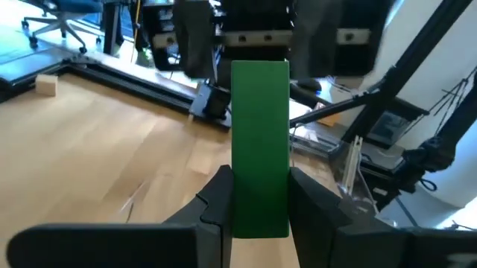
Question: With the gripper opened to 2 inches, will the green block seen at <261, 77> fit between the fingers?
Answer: Yes.

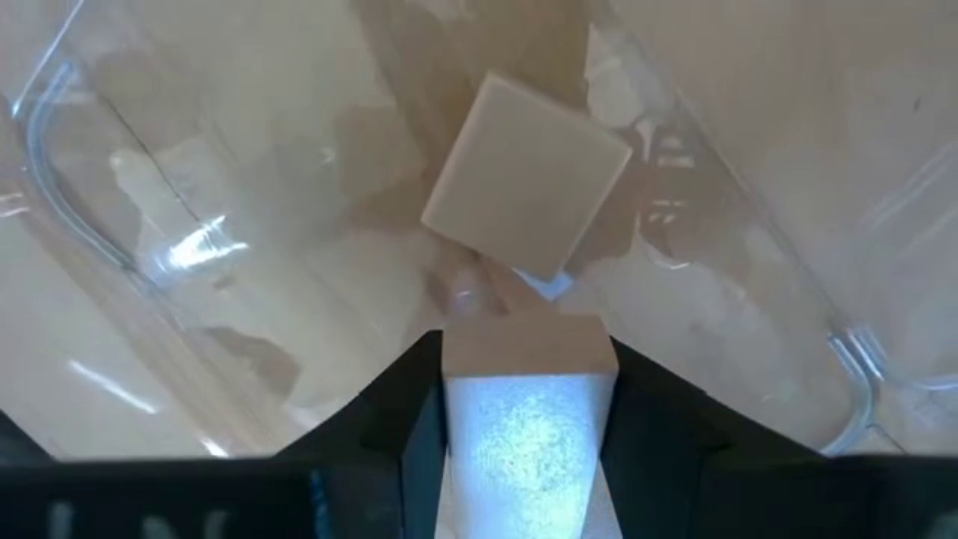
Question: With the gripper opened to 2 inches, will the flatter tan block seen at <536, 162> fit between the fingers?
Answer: Yes.

